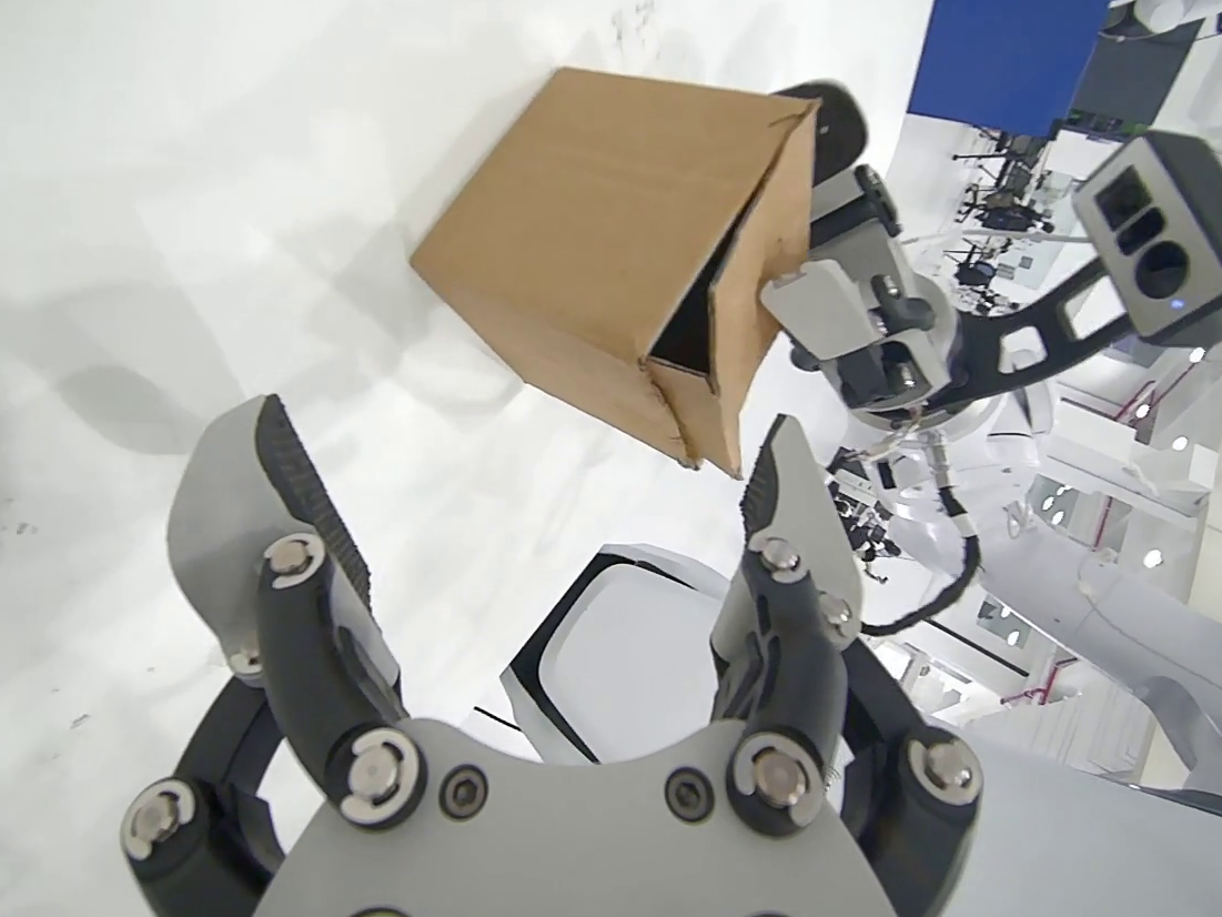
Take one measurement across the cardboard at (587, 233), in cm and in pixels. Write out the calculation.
Real span ≈ 8.9 cm
Edge pixels: (458, 195), (761, 286)
Span in the image = √((761 − 458)² + (286 − 195)²) = 316 px
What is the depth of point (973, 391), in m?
0.232
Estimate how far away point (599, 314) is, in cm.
12.0
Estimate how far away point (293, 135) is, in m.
0.114
